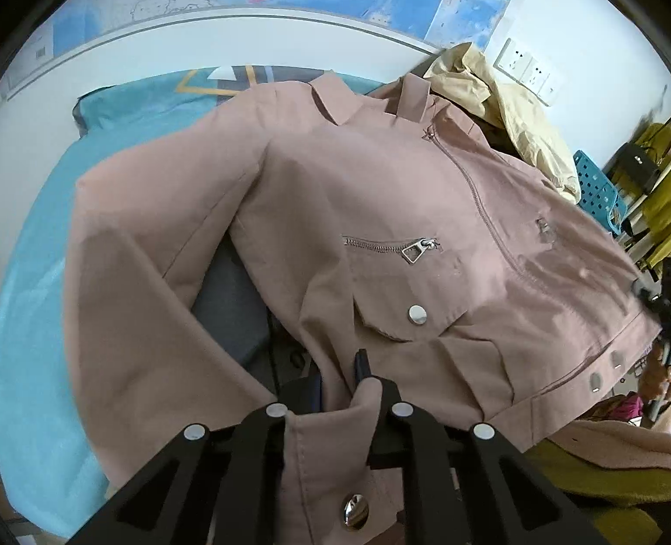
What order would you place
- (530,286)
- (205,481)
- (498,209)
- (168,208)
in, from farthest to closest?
(498,209) > (530,286) > (168,208) > (205,481)

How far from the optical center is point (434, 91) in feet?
1.117

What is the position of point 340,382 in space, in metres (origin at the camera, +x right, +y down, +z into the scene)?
(0.003, 0.055, 0.125)

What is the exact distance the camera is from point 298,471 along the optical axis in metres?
0.062

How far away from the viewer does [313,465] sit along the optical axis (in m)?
0.064

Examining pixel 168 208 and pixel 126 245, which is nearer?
pixel 126 245

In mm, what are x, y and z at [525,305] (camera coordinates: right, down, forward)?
(179, 28, 203)

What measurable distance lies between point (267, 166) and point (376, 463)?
0.199 m

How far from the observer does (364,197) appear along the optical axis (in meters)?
0.226

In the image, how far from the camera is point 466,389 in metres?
0.149

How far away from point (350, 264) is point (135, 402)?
162 mm

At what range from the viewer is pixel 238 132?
20.4 centimetres

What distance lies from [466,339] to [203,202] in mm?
204

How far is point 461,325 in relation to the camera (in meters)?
0.183

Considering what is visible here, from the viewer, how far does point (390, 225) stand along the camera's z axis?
0.219 metres

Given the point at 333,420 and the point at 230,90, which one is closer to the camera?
the point at 333,420

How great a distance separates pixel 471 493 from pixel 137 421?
148mm

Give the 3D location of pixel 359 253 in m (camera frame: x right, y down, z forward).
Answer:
(0.018, -0.014, 0.194)

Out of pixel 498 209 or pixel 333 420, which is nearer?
pixel 333 420

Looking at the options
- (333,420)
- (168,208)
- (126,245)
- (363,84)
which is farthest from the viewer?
(363,84)

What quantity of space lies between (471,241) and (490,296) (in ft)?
0.209

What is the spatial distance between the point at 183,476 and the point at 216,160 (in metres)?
0.199

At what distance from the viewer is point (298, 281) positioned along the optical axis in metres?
0.157
